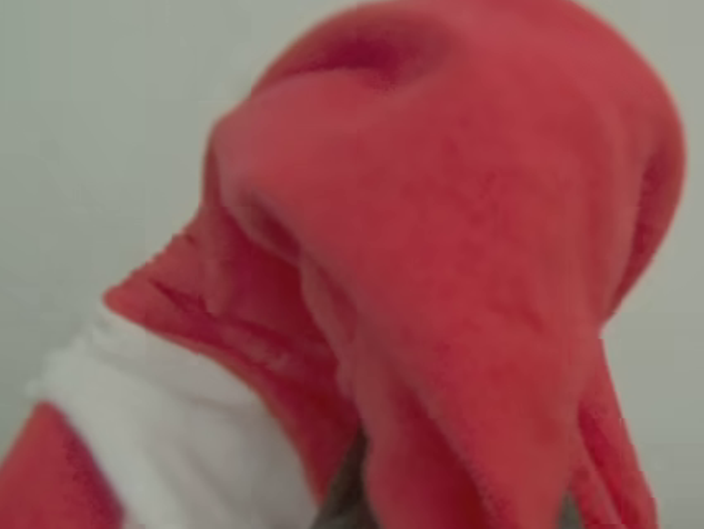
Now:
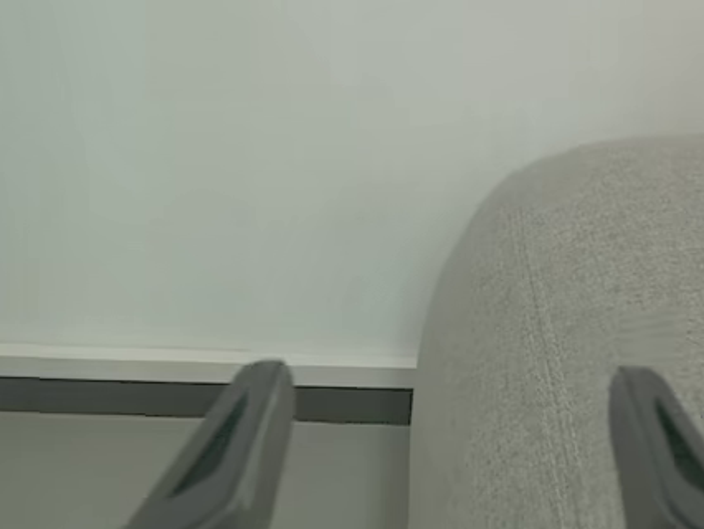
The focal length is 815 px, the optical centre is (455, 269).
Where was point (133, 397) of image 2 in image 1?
out of view
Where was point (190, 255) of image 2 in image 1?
out of view
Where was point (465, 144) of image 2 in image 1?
out of view
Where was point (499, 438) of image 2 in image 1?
out of view
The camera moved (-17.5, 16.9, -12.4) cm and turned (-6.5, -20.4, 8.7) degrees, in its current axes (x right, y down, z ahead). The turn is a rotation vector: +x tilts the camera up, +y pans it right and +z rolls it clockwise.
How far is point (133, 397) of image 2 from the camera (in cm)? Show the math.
In image 1: out of view, so can't triangulate
Estimated depth ~ 64.4 cm
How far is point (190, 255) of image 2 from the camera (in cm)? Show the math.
In image 1: out of view, so can't triangulate
Estimated depth ~ 57.9 cm
